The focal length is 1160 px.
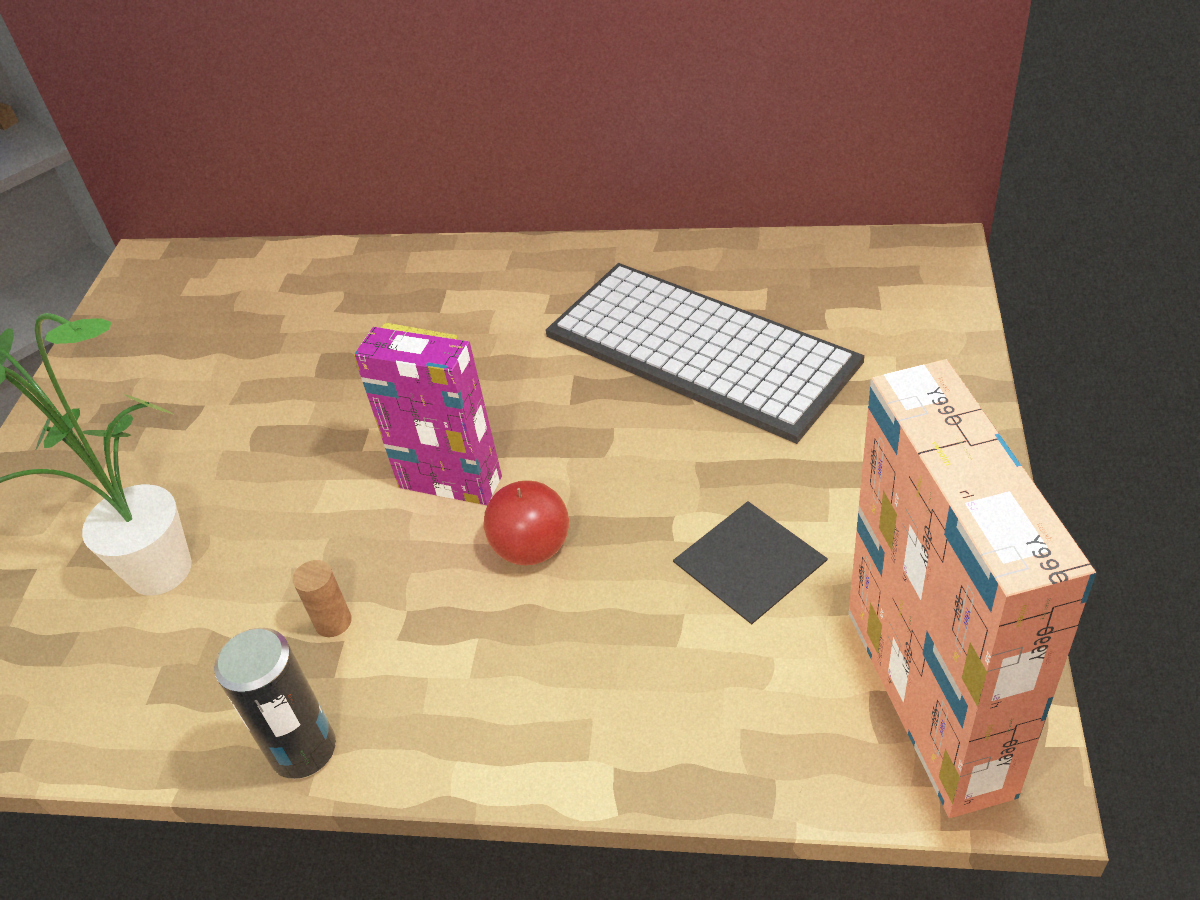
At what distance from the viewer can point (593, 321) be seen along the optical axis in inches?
47.48

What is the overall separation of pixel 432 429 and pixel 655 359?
0.260 metres

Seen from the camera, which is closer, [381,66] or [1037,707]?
[1037,707]

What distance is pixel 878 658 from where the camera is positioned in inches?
35.13

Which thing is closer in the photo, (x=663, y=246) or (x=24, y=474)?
(x=24, y=474)

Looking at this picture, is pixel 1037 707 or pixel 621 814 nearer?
pixel 1037 707

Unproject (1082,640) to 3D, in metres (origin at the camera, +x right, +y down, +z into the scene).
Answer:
(0.667, 0.263, 1.600)

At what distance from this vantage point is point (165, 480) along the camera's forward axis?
1132mm

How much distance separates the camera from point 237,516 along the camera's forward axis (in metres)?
1.089

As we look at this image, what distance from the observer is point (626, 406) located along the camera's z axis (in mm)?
1138

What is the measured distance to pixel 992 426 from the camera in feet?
2.340

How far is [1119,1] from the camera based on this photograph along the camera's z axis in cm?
279.9

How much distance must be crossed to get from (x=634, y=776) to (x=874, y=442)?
308mm

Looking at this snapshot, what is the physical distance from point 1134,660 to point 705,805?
3.196ft

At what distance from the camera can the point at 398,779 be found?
0.883m

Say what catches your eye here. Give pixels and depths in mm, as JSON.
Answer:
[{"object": "keyboard", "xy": [708, 350], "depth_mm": 1157}, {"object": "cylinder", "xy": [322, 598], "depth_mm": 945}]

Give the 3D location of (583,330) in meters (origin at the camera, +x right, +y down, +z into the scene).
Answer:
(-0.017, -0.124, 1.198)

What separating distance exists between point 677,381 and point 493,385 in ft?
0.622
